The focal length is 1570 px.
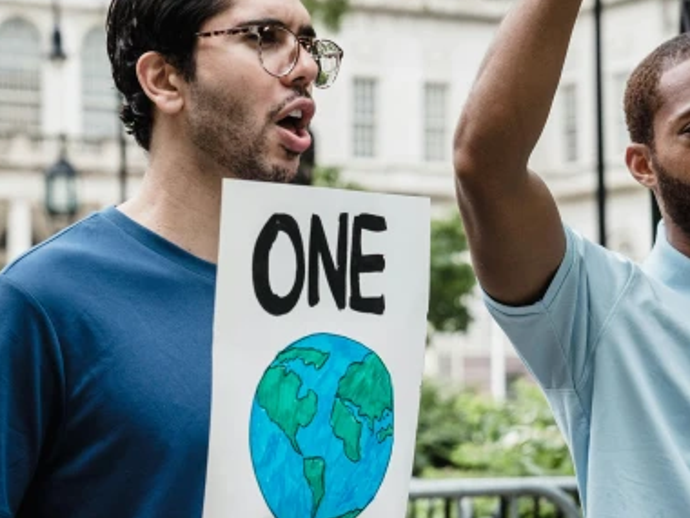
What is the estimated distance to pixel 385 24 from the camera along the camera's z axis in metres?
54.2

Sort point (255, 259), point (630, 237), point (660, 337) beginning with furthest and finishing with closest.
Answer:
point (630, 237) → point (660, 337) → point (255, 259)

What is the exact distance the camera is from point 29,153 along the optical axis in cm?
5082

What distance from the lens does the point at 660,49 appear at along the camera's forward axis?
268 centimetres

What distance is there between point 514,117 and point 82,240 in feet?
2.10

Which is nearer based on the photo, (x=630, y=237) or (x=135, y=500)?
(x=135, y=500)

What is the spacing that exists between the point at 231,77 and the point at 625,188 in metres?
52.1

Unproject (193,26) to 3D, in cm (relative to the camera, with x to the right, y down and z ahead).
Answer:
(-22, -34, 230)

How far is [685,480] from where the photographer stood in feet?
7.60

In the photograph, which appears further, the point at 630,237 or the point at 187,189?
the point at 630,237

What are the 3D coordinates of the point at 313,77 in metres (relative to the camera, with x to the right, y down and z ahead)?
(-0.05, -0.26, 2.29)

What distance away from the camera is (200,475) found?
2.07m

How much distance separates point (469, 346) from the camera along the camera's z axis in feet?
176

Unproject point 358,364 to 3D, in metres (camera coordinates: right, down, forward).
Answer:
(0.02, 0.14, 2.11)

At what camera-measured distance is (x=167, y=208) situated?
2.29 metres

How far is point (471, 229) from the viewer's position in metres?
2.40

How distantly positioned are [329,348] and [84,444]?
1.15 feet

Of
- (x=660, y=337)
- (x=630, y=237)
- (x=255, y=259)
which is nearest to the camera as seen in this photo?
(x=255, y=259)

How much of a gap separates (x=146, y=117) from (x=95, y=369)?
20.9 inches

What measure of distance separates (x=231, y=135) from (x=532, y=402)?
33.2ft

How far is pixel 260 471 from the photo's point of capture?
195cm

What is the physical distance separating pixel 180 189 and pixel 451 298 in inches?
884
